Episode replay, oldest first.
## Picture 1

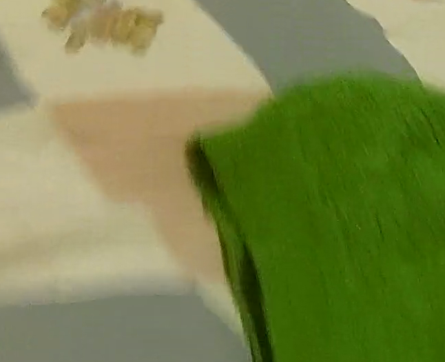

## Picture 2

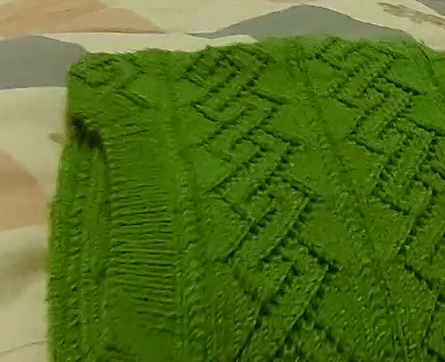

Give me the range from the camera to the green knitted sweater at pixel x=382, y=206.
about 0.205 meters
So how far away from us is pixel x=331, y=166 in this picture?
about 0.226 meters
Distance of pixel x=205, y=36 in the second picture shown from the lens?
about 0.421 meters
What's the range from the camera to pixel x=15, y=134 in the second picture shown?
about 0.253 meters
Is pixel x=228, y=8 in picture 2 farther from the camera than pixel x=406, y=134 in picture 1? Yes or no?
yes
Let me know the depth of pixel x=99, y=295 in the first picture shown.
about 0.229 meters
